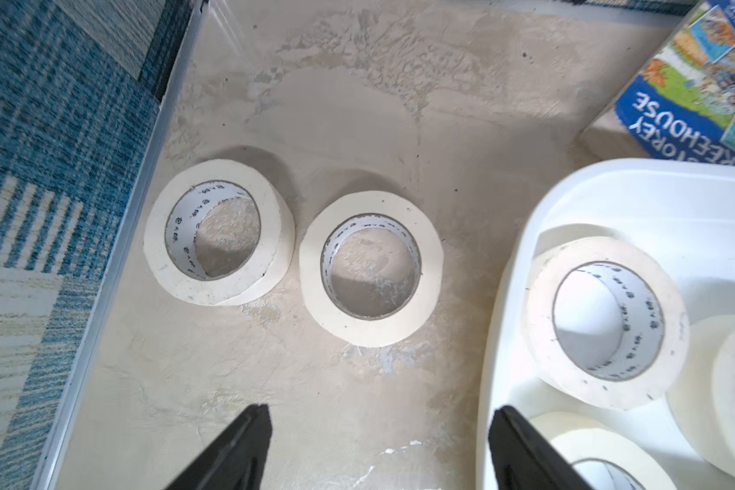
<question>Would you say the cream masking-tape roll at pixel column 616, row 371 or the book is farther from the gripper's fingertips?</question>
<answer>the book</answer>
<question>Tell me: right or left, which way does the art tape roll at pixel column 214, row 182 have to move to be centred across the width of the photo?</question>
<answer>right</answer>
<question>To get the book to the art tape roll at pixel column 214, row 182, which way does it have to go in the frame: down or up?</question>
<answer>down</answer>
